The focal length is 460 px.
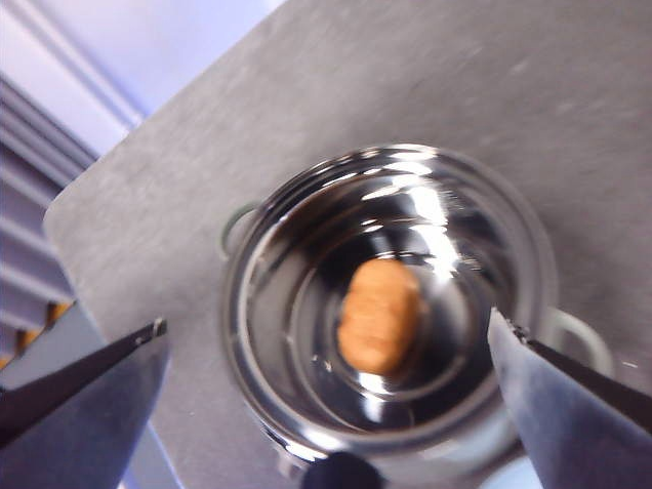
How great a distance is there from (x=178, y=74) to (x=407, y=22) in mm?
965

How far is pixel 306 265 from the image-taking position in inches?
16.39

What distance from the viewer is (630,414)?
0.272ft

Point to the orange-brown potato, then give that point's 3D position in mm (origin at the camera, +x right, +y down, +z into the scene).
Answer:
(379, 315), at (40, 53, 343)

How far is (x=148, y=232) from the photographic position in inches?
24.51

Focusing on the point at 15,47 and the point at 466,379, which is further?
the point at 15,47

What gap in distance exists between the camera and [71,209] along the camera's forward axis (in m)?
0.699

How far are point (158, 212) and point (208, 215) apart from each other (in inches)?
3.26

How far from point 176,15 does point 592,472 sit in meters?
1.484

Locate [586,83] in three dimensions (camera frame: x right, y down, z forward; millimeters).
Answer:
(285, -176, 502)

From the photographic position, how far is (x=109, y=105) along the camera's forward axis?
4.367ft

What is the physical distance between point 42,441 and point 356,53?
66.0cm

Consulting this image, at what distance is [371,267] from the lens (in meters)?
0.366

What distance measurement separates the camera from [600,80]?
49.9 centimetres

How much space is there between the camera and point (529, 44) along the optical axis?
0.557m

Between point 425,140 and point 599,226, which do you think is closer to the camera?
point 599,226

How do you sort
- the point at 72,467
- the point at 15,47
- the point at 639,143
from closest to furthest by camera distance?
the point at 72,467, the point at 639,143, the point at 15,47

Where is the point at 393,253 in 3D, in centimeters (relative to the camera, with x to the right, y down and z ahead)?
(6.2, 0.9, 42.8)
